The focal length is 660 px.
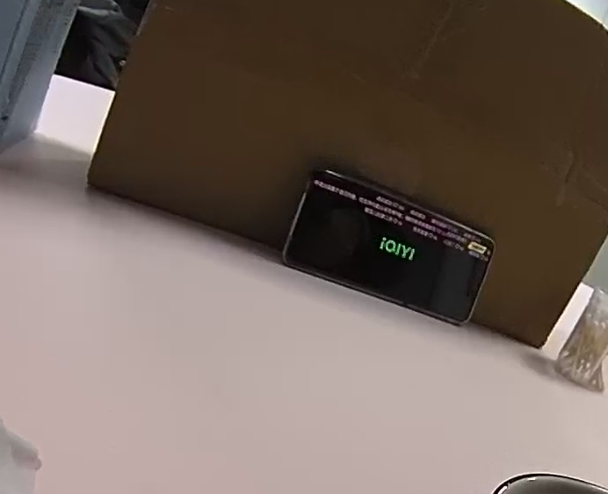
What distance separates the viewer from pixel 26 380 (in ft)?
0.738

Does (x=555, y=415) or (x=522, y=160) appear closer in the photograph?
(x=555, y=415)

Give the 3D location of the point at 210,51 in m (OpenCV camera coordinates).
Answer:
(-0.069, -0.149, 0.475)

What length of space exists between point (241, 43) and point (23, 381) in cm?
32.8

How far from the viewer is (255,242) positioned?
0.522 metres

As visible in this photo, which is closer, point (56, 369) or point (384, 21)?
point (56, 369)

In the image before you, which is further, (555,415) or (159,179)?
(159,179)

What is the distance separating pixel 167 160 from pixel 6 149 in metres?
0.149

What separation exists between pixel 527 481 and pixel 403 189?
0.364 m

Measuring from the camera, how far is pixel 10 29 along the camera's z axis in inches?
16.68

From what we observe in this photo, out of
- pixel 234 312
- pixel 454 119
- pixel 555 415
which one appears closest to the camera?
pixel 234 312

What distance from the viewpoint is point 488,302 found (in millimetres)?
564

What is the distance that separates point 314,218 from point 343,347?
14.2 cm

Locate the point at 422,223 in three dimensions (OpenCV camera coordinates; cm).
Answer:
(9.3, -2.0, 51.7)

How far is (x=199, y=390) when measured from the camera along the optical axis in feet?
0.877

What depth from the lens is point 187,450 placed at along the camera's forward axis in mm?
224

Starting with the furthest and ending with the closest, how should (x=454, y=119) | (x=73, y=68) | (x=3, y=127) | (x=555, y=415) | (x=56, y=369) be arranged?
(x=73, y=68)
(x=454, y=119)
(x=3, y=127)
(x=555, y=415)
(x=56, y=369)

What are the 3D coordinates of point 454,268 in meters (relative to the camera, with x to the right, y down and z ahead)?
(0.122, 0.016, 0.528)

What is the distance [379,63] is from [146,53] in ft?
0.569

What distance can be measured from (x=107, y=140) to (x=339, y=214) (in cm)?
18.6

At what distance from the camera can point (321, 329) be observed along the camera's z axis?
15.49 inches

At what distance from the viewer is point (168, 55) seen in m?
0.472

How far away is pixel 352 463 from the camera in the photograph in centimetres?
25.8
